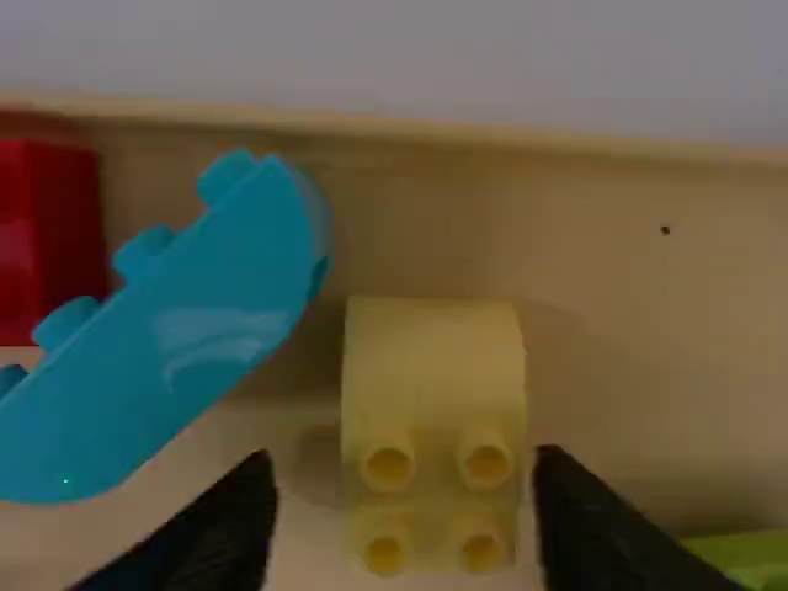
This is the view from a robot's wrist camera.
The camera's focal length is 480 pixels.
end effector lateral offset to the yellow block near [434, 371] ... right 4 mm
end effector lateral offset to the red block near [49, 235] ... left 57 mm
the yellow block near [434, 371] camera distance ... 81 mm
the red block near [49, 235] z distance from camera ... 76 mm
